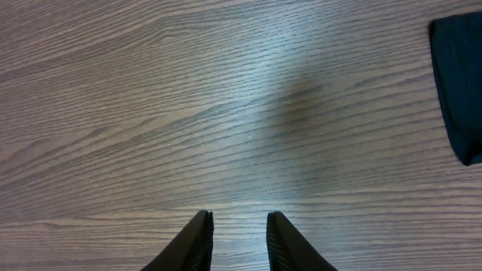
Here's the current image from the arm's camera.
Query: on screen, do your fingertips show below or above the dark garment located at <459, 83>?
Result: In the picture, the fingertips are below the dark garment located at <459, 83>.
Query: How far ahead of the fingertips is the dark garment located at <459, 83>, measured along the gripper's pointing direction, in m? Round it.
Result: In the pointing direction, the distance still to close between the jaws and the dark garment located at <459, 83> is 0.15 meters.
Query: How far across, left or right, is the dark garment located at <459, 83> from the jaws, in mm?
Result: Laterally, the dark garment located at <459, 83> lies away from the gripper tips by 199 millimeters right.
